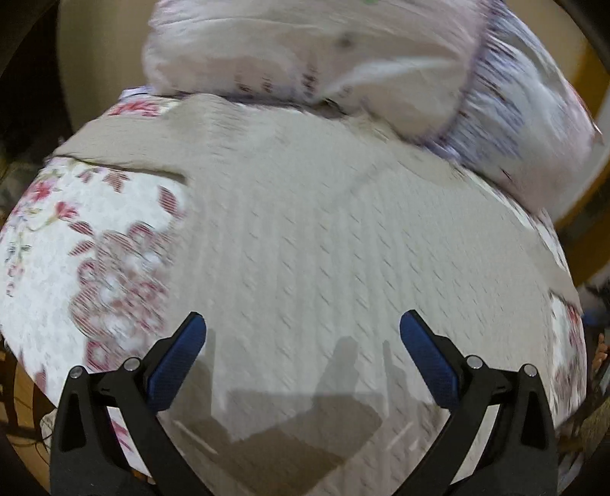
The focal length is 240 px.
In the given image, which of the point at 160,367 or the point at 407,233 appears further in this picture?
the point at 407,233

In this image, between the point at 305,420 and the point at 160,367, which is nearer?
the point at 160,367

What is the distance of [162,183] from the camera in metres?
0.20

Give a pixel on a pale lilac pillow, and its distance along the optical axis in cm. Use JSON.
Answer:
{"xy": [343, 57], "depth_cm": 23.8}

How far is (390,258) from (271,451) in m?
0.17

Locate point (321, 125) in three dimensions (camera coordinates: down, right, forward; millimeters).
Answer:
(-174, 25, 288)

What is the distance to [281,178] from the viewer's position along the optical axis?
215 mm

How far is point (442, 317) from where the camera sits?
17.3 centimetres

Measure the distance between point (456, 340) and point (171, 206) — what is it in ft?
0.91

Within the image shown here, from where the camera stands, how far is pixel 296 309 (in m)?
0.15

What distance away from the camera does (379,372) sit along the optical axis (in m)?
0.14

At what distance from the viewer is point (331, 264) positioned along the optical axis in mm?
178

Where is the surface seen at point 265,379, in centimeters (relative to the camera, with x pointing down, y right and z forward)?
(7.8, -2.3, 12.7)

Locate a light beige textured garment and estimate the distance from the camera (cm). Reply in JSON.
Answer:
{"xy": [305, 237], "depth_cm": 18.6}

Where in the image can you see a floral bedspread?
(57, 244)

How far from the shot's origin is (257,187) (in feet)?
0.67

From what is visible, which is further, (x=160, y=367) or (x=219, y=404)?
(x=219, y=404)

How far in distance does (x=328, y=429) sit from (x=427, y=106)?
420mm

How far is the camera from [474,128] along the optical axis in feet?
1.01

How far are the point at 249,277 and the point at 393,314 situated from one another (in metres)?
0.11
